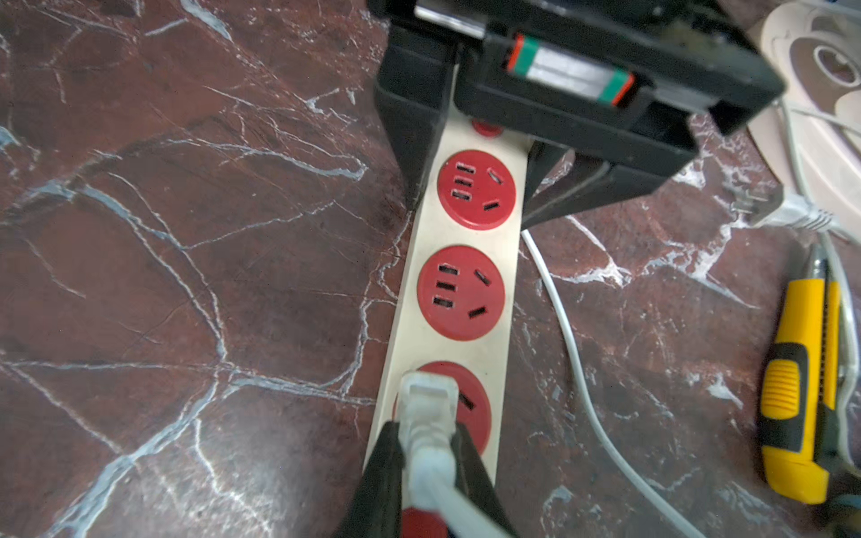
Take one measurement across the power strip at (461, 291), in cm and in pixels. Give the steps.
Physical size ≈ 4.6 cm
Edges: (401, 283), (513, 298)
Apparent size = √((513 − 401)² + (298 − 283)²) = 113 px
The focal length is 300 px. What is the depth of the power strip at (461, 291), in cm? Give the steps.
Depth = focal length × physical size / apparent size = 300 × 4.6 / 113 = 12.2 cm
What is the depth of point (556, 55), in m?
0.071
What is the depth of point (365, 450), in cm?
13.2
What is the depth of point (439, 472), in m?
0.068
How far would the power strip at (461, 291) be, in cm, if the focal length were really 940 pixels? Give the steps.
Depth = focal length × physical size / apparent size = 940 × 4.6 / 113 = 38.3 cm
